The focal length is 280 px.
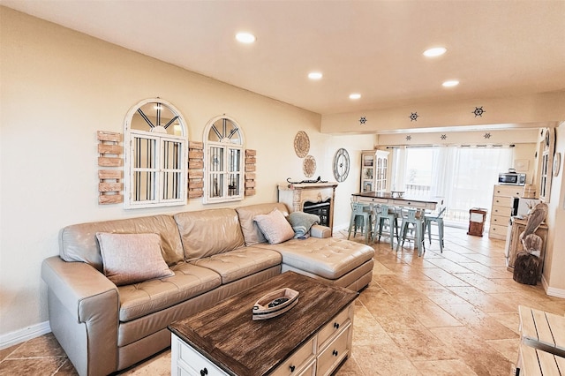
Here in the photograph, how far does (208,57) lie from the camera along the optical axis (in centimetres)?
271

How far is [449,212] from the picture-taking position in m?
7.27

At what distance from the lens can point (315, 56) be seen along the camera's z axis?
2.56 m

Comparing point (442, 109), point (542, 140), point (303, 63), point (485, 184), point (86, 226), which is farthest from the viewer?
point (485, 184)

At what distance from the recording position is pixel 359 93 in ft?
12.3

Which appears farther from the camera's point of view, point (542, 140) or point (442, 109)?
point (542, 140)

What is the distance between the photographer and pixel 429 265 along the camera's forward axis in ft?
14.1

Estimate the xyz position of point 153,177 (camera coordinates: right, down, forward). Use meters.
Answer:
(-1.33, -0.10, 2.88)

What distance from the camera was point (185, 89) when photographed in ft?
10.2

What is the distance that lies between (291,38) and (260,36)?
0.81 feet

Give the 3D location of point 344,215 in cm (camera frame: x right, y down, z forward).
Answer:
(150, 67, 672)

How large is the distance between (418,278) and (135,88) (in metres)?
4.04

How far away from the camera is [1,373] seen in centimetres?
182

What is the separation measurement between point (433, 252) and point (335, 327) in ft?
12.4

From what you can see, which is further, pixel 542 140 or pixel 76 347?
pixel 542 140

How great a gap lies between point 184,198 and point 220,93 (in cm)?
140

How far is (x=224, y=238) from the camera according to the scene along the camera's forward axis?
321 cm

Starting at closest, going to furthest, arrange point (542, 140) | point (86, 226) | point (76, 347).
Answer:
point (76, 347), point (86, 226), point (542, 140)

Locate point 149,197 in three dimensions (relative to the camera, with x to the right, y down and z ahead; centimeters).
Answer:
(-136, 9, 285)

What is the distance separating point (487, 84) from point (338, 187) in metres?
3.54

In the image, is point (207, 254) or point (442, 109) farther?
point (442, 109)

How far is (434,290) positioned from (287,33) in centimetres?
327

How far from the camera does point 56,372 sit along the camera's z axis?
6.07 ft
